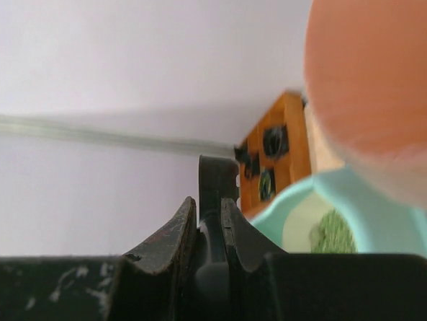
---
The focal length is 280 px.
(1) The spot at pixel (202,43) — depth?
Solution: About 57.2 cm.
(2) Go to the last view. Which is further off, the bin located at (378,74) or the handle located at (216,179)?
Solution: The bin, by depth.
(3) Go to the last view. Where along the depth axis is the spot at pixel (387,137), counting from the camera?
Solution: The spot at pixel (387,137) sits about 20.9 cm away.
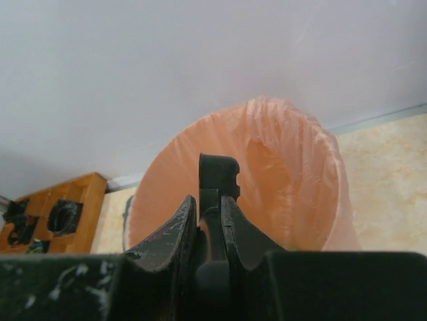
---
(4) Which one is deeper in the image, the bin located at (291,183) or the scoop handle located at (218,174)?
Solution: My answer is the bin.
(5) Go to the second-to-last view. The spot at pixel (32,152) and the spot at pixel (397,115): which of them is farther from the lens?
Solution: I'd go with the spot at pixel (32,152).
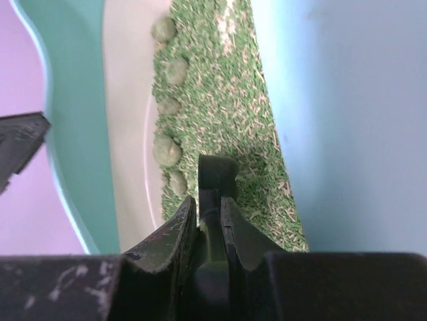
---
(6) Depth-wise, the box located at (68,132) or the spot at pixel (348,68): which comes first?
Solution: The nearer one is the spot at pixel (348,68).
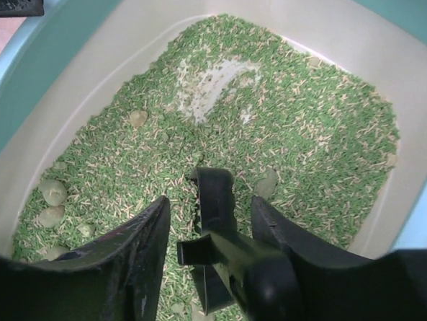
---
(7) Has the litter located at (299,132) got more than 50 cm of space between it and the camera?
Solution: no
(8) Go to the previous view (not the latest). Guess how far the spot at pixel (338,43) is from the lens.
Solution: 6.2 cm, roughly.
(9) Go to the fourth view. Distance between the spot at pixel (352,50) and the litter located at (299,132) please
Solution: Straight line: 9.5 cm.
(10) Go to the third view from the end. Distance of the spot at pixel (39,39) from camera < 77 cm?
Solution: yes
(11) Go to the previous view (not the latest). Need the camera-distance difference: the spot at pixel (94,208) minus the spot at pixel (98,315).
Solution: The spot at pixel (94,208) sits 26.9 cm further back.
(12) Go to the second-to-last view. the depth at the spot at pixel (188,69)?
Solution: I'd estimate 32.7 cm.
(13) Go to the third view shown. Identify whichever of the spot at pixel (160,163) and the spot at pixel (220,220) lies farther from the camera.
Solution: That would be the spot at pixel (160,163).
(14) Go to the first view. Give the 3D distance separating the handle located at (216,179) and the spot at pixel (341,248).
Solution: They're about 43.6 cm apart.
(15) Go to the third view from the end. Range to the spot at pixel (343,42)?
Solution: About 42.3 cm from the camera.
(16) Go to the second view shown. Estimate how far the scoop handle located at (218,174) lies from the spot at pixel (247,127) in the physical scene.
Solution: Looks like 17.0 cm.
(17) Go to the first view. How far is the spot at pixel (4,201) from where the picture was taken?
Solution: It's roughly 81.8 cm from the lens.
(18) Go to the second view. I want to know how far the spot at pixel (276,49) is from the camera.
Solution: Approximately 43.9 cm.
